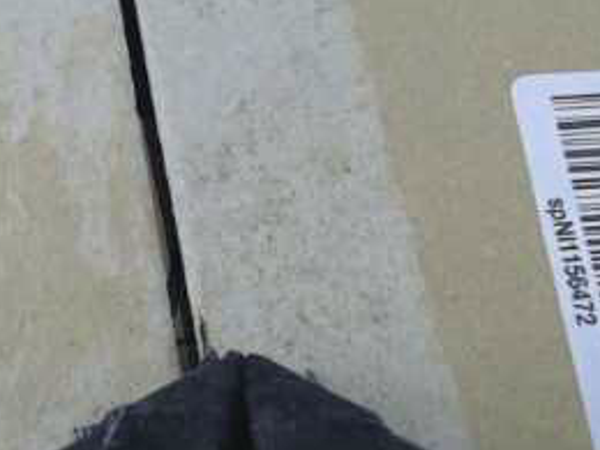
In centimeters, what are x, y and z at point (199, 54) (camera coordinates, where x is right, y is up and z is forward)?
(-1.2, 2.1, 18.4)

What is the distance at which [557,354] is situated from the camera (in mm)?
161

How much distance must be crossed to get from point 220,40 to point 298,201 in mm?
26

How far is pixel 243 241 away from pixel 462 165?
2.8cm

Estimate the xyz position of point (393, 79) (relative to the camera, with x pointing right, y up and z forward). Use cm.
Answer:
(1.1, 1.7, 18.2)

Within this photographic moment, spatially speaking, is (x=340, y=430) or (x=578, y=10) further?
(x=578, y=10)

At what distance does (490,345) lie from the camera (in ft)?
0.528

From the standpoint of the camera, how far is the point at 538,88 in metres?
0.182

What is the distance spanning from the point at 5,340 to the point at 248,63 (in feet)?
0.155

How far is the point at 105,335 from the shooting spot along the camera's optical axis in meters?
0.159

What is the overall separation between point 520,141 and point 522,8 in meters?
0.021

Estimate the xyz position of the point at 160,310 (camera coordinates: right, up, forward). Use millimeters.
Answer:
(-15, -9, 161)

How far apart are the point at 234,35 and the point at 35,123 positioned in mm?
27

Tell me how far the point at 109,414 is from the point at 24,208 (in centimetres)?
3.0

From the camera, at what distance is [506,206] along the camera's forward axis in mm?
172

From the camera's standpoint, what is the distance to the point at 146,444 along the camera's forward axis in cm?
12.7

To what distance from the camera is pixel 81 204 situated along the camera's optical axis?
0.170 m

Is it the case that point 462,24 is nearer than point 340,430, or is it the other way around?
point 340,430

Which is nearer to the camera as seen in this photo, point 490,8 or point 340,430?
point 340,430

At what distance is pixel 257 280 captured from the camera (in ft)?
0.539

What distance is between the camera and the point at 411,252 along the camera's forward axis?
16.7 centimetres
